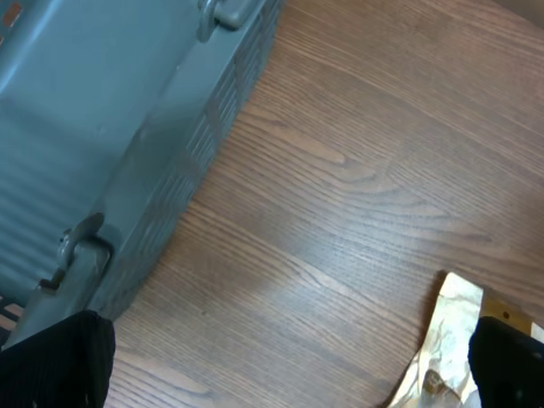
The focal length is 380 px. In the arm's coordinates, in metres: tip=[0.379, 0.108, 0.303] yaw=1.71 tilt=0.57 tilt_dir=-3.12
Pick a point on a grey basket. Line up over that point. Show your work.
Grey basket: at (84, 84)
Going straight down, the gripper lands at: (263, 261)
Gap right in the image: about -0.193 m
Gap up in the image: about 0.184 m
Image right, in the arm's axes = (cos(yaw), sin(yaw)) = (cos(1.71), sin(1.71)) = (-0.139, 0.990)
Image up, in the arm's axes = (-sin(yaw), cos(yaw)) = (-0.990, -0.139)
Move = gap right * image right + gap up * image up = -0.193 * (-0.139, 0.990) + 0.184 * (-0.990, -0.139) = (-0.155, -0.217) m
Goal = tip + move = (0.379, 0.108) + (-0.155, -0.217) = (0.224, -0.109) m
Distance to move = sqrt((-0.155)^2 + (-0.217)^2) = 0.267 m
Already lined up (within 0.02 m)? 0.267 >= 0.02, so no
